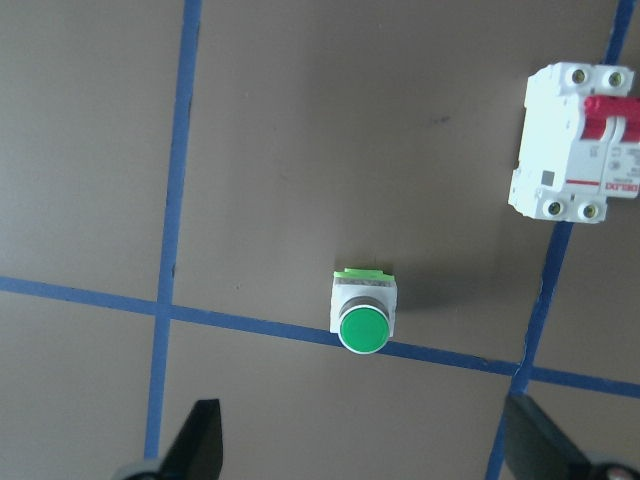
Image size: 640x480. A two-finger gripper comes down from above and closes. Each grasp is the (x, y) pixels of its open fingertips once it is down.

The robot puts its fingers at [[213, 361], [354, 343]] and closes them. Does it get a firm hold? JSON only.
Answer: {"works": false, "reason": "finger_hits_object"}

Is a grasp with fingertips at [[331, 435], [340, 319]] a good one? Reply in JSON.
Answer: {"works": false, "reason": "finger_hits_object"}

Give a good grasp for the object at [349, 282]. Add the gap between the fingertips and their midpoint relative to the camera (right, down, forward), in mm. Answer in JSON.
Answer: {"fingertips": [[358, 366], [367, 241]], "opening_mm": 75, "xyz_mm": [21, 39, 261]}

